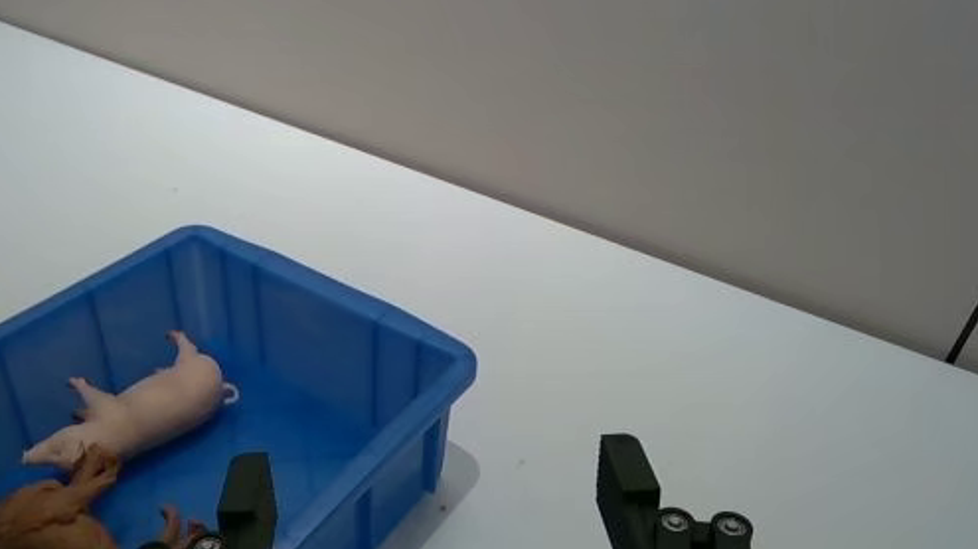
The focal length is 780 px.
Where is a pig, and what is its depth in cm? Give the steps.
Pixel: (172, 399)
Edge pixels: (24, 454), (217, 363)
Span in the image = √((217 - 24)² + (454 - 363)²) = 213 px
Real span ≈ 9.1 cm
Distance = focal length · real span / span in the image = 780 · 9.1 / 213 = 33.3 cm
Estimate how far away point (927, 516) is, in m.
0.357
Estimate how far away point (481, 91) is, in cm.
55.8
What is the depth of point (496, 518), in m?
0.348
